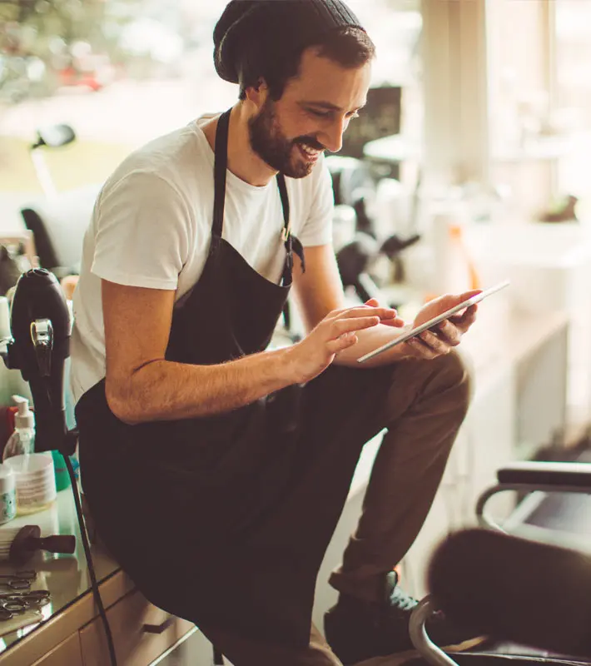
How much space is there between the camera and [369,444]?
6.24 ft

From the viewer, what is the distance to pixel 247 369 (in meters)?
1.22

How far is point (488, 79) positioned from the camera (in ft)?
9.58

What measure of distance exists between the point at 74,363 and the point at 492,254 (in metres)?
1.66

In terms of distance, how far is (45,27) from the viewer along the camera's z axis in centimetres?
229

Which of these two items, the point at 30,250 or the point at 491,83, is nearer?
the point at 30,250

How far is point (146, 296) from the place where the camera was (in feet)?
3.91

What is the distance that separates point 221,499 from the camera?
129cm

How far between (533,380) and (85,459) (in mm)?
1763

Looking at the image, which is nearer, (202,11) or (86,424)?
(86,424)

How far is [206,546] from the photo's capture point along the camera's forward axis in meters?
1.25

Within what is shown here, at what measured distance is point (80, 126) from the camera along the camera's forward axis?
2557mm

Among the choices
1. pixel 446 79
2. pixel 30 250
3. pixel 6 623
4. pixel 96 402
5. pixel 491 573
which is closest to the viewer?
pixel 491 573

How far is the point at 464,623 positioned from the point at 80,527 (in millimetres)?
718

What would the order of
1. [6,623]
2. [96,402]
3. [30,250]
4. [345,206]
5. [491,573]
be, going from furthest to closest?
[345,206] > [30,250] > [96,402] > [6,623] > [491,573]

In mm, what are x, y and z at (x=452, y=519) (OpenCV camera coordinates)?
(442, 524, 2258)

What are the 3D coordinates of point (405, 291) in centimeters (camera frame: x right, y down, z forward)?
(38, -14, 274)

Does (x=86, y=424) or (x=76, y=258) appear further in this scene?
(x=76, y=258)

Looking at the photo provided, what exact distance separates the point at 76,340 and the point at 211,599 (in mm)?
496

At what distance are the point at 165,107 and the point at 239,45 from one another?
4.82ft

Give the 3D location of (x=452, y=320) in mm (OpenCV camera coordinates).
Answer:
(262, -20, 1337)

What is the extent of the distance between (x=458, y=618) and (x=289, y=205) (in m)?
0.89

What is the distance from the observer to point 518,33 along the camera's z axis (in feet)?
10.3
